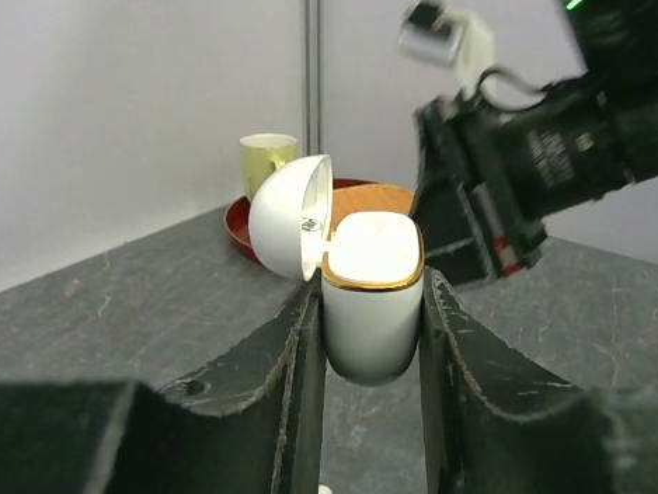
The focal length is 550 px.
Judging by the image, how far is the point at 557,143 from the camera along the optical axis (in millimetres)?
254

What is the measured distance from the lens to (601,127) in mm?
246

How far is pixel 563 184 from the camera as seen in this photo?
0.26 metres

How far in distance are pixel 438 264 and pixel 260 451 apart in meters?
0.25

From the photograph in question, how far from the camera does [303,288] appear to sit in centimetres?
13.4

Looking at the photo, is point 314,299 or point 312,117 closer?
point 314,299

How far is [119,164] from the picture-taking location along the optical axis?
0.78m

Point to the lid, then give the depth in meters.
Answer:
[288, 218], 0.113 meters

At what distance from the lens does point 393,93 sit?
3.026 feet

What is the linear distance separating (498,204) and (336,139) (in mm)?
796

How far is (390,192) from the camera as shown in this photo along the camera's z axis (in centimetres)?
86.4

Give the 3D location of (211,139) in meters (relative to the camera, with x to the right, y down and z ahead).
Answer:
(-0.185, -0.171, 0.885)

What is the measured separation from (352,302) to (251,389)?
39 mm

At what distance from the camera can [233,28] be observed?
0.85 m

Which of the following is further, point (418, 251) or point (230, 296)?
point (230, 296)

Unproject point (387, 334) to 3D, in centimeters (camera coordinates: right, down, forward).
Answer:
(1.2, 1.8, 11.5)

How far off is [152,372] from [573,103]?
0.44 metres

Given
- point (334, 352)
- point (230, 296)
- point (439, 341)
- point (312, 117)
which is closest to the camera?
point (439, 341)
